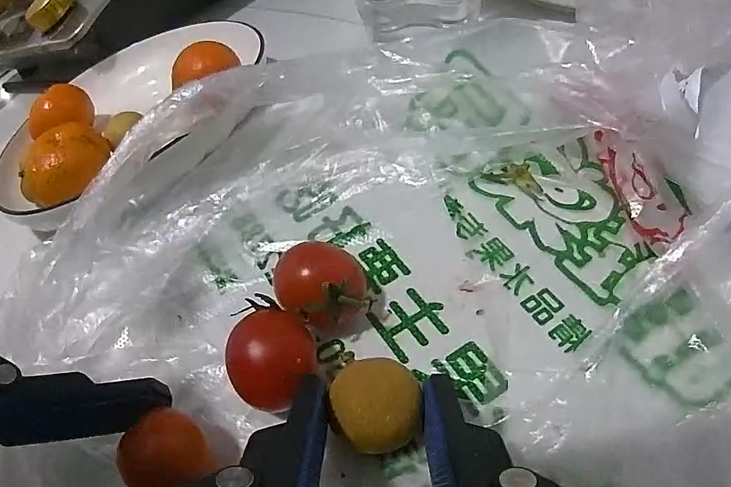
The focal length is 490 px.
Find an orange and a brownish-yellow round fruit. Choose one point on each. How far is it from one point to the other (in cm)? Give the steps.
Orange: pixel (63, 103), depth ≈ 23.1 cm
Brownish-yellow round fruit: pixel (372, 397), depth ≈ 11.2 cm
Offset in the image plane ≈ 22.0 cm
Depth offset = 23.1 - 11.2 = 11.9 cm
Total distance = √(offset in the image plane² + depth offset²) = √(22.0² + 11.9²) = 25.0 cm
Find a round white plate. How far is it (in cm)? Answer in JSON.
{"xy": [128, 82], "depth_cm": 28.5}
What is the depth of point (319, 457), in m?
0.10
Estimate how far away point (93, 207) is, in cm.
15.4
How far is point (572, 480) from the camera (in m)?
0.11
